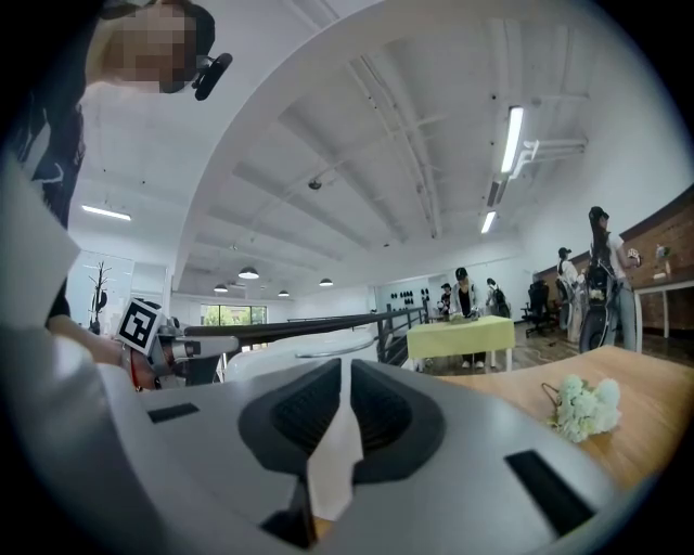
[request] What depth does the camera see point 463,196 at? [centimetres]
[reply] 350.0 centimetres
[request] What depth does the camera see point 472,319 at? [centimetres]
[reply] 179.0 centimetres
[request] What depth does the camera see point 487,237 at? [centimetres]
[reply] 465.6 centimetres
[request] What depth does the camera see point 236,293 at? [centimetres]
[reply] 667.1 centimetres
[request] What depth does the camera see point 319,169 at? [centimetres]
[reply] 289.6 centimetres
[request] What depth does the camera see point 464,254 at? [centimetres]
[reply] 508.6 centimetres
